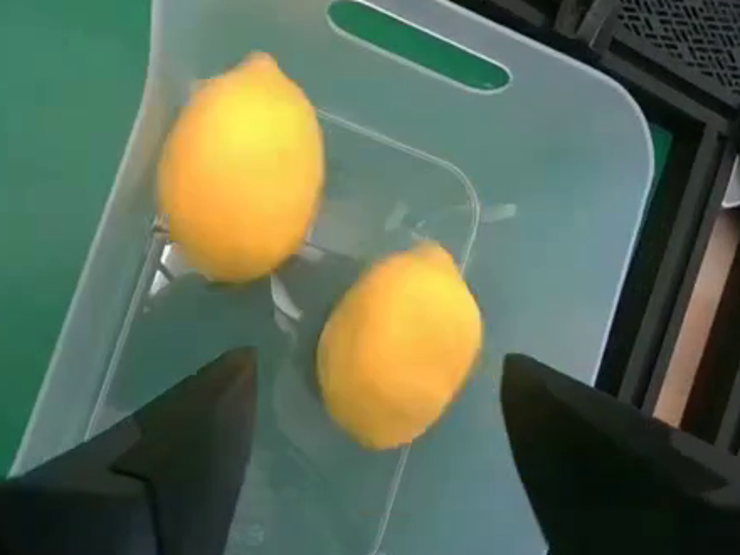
Question: Say how far the tool tip is from the yellow lemon at (x=239, y=180).
Answer: 72mm

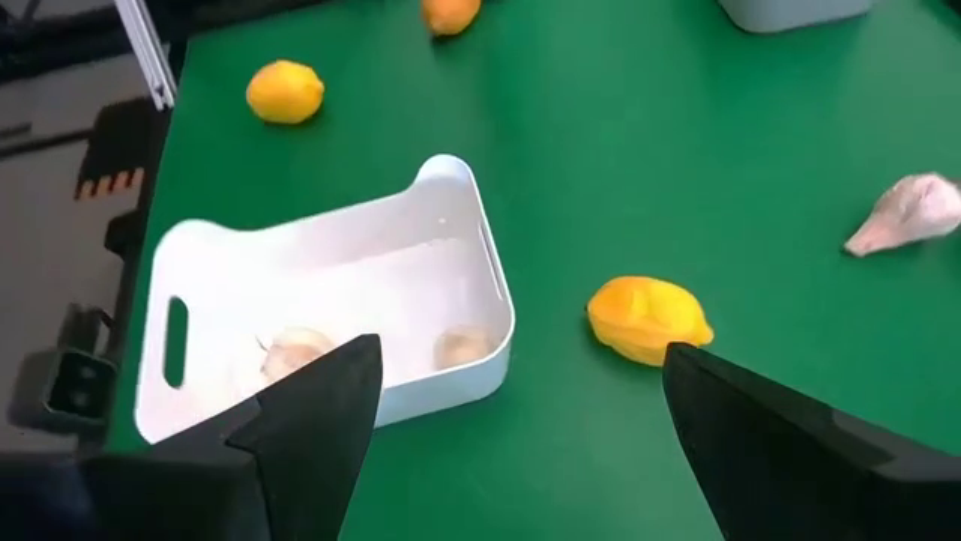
Question: Say how far the tool tip is from the garlic bulb at (x=916, y=215).
Answer: 320mm

